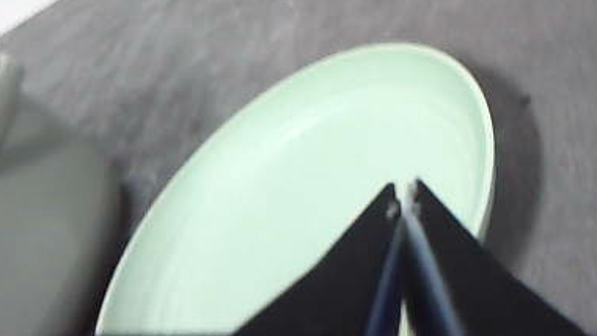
the bare plate @ column 283, row 176 camera distance (centimetres) = 35.1
the bare plate @ column 283, row 176 left or right of hand = left
